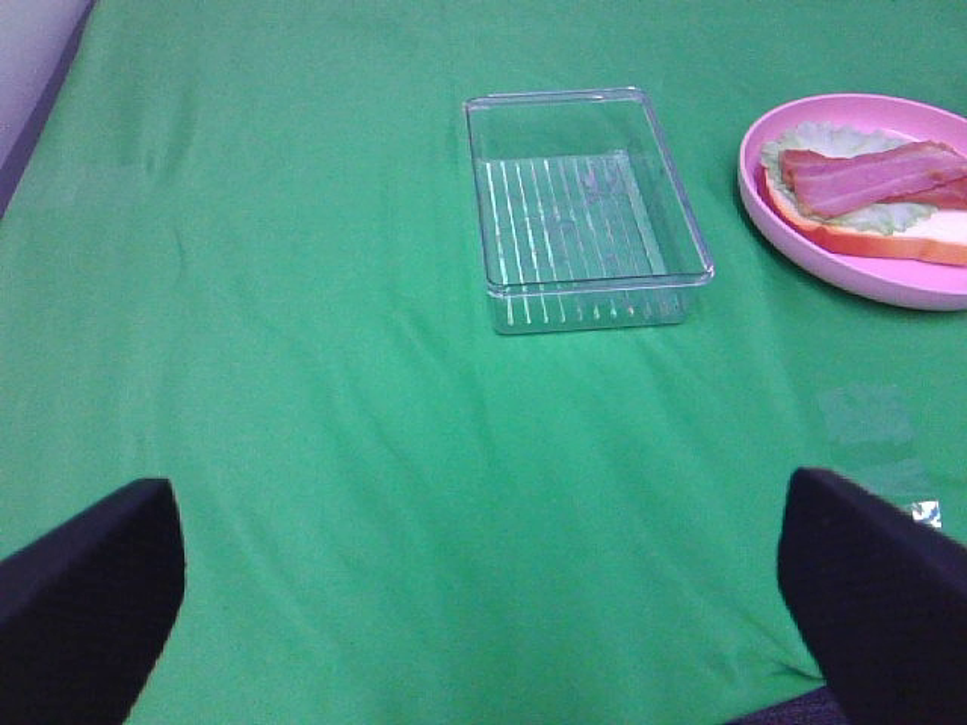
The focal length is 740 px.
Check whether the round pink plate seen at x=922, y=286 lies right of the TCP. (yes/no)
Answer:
yes
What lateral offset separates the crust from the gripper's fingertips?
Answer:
Something like 23.9 centimeters to the right.
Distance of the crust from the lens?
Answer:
Somewhere near 48.7 centimeters.
